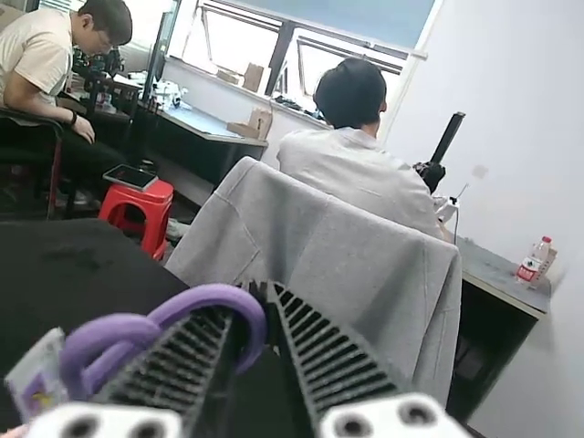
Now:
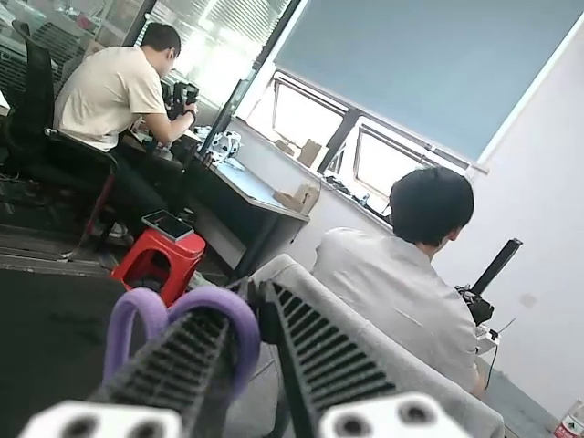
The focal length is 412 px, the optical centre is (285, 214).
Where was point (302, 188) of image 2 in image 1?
[254, 114]
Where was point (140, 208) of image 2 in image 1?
[98, 167]
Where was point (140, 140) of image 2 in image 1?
[78, 98]
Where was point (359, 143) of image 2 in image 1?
[300, 57]
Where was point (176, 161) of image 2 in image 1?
[121, 113]
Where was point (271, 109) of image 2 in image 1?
[204, 40]
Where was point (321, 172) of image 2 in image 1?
[269, 94]
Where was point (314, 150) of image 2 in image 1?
[257, 73]
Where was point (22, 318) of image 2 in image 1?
[22, 260]
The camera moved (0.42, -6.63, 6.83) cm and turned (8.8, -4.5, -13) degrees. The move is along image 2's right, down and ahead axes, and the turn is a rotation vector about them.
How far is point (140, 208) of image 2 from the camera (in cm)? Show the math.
Same point in image 1: (98, 167)
Lens distortion: small
Corrected for the turn = (98, 167) rotated by (-8.8, 4.5, 13) degrees = (145, 195)
Parallax in y = 195 - 208 = -13 px
Pixels from centre = 195 - 214 = -19 px
Depth = (focal length · move down - pixels from centre · move ahead) / parallax = (412 · (-6.63) - (-19) · 6.83) / (-13) = (-2731.56 - (-129.77)) / (-13) = -2601.79 / (-13) = 200.1 cm
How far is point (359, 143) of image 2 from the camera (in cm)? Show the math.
Same point in image 1: (300, 57)
Lens distortion: small
Corrected for the turn = (300, 57) rotated by (-8.8, 4.5, 13) degrees = (358, 135)
Parallax in y = 135 - 143 = -8 px, too small to triangulate
Estimated depth ≈ 256.9 cm
